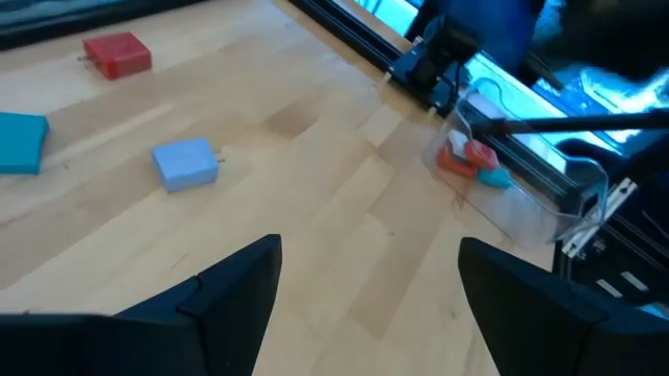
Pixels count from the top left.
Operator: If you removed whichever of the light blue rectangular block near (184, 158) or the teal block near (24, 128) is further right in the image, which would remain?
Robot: the teal block
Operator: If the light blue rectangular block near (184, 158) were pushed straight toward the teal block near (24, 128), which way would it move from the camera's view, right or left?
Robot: left
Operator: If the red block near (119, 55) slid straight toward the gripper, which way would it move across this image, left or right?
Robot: right
